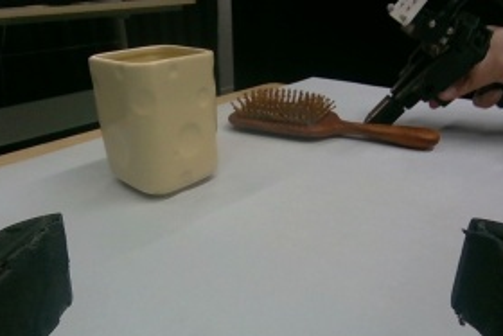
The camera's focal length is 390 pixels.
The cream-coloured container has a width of 4 in.
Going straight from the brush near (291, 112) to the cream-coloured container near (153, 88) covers 8 in.
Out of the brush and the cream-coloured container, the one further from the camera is the brush.
